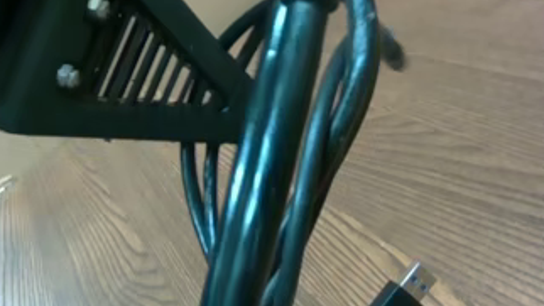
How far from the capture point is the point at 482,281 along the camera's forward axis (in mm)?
379

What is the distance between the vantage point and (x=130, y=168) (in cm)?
74.8

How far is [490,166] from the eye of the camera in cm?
46.1

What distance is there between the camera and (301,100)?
0.072 metres

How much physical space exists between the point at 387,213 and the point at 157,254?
0.240 meters

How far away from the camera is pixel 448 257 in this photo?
1.336 ft

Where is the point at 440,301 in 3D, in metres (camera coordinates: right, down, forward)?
(0.113, 0.101, 0.380)

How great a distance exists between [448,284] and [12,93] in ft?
1.082

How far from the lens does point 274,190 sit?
71 millimetres

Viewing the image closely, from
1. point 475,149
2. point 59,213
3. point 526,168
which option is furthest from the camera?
point 59,213

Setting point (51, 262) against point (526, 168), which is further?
point (51, 262)

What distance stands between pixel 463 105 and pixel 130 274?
0.367 m

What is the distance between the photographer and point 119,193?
0.705m

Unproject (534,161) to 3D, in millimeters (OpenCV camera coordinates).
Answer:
(202, 7, 447)

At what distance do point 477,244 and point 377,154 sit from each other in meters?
0.154

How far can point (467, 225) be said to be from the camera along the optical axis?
42.4cm

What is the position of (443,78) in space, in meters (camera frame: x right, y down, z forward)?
(0.174, -0.075, 0.591)

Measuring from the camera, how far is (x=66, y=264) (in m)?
0.625

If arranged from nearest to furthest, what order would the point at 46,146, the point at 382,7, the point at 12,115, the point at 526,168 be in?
the point at 12,115 < the point at 526,168 < the point at 382,7 < the point at 46,146

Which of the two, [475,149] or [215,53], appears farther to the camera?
[475,149]

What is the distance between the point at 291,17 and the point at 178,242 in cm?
51.3

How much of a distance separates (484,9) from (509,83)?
16.5 centimetres

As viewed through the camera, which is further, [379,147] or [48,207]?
[48,207]
